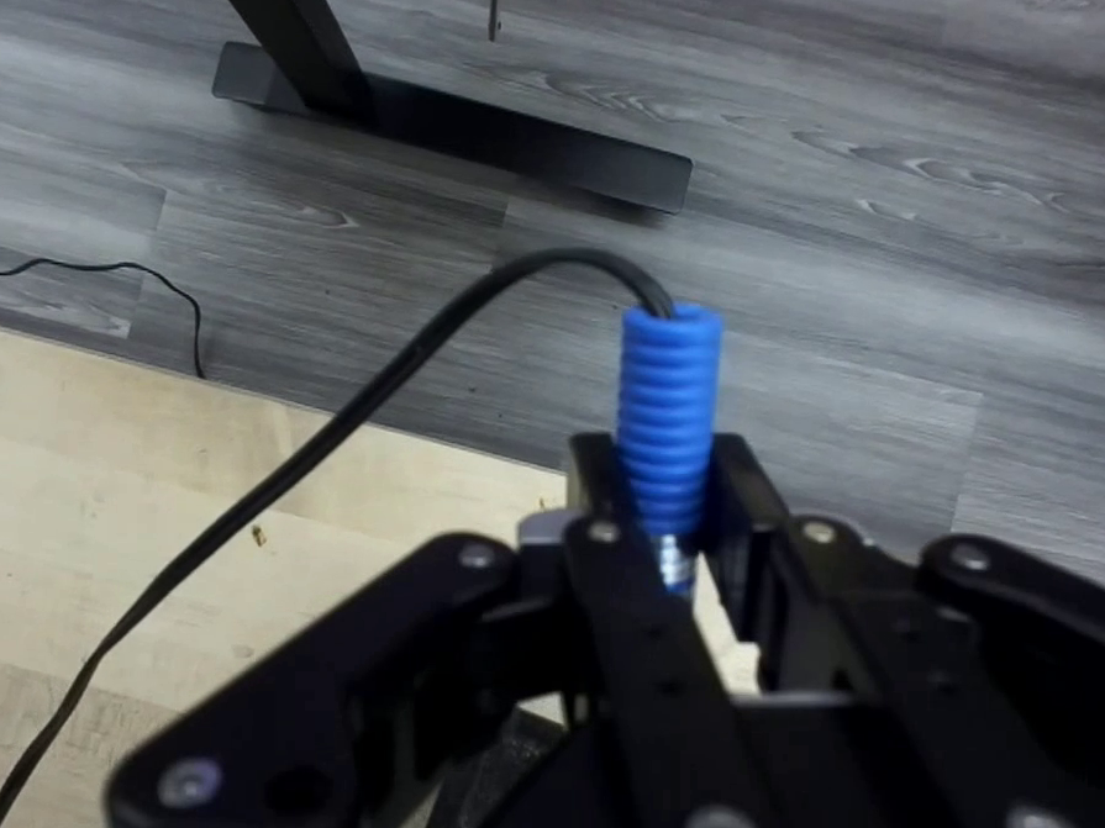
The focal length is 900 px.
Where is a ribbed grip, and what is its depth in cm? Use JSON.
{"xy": [669, 394], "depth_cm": 15.5}
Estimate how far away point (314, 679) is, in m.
0.096
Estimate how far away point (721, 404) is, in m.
1.297
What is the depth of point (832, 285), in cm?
129.4
